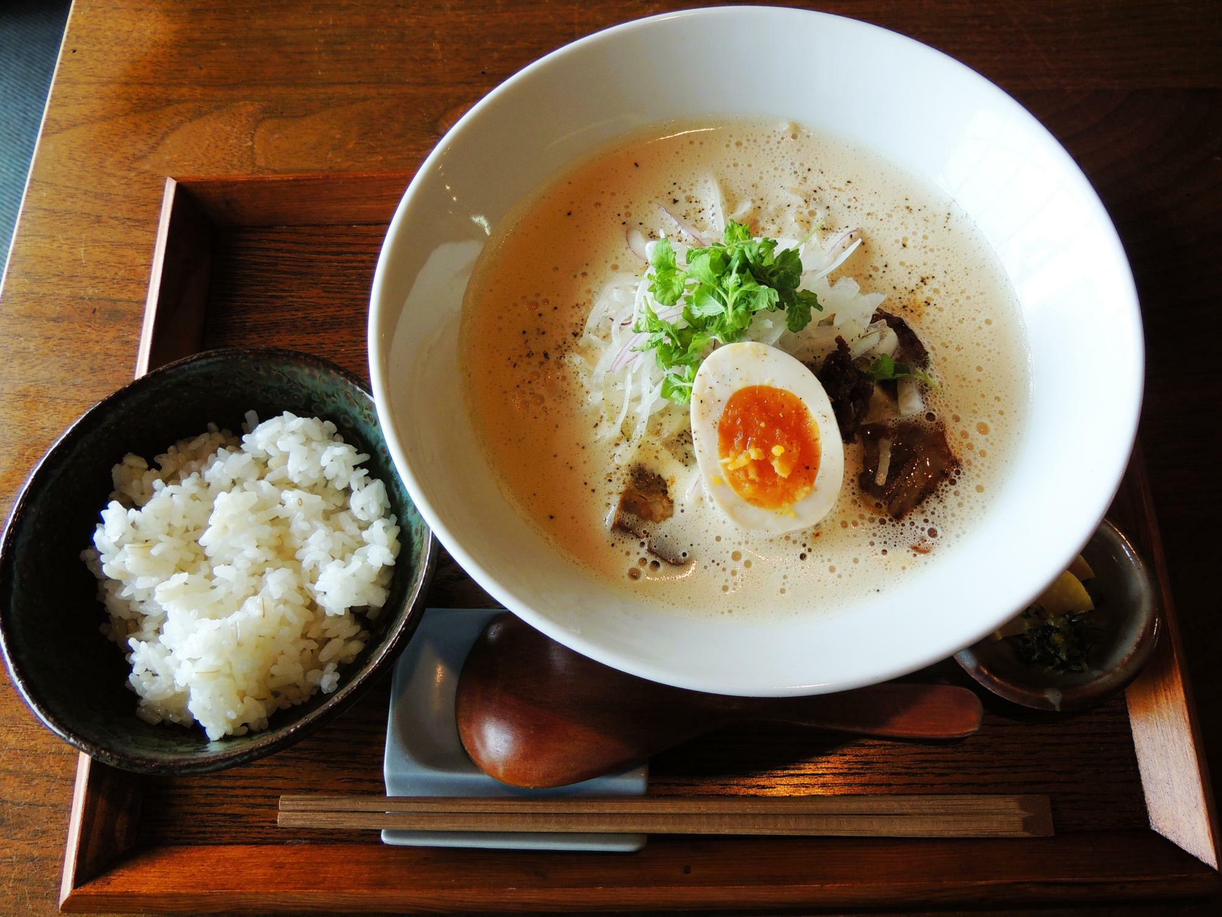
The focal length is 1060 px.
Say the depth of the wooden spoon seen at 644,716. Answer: 12.2in
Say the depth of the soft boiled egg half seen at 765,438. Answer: 12.2in
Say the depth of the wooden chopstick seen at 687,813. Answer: 11.8in
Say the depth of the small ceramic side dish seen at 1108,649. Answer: 12.3in
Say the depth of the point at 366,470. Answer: 13.0in
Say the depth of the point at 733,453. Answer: 12.2in
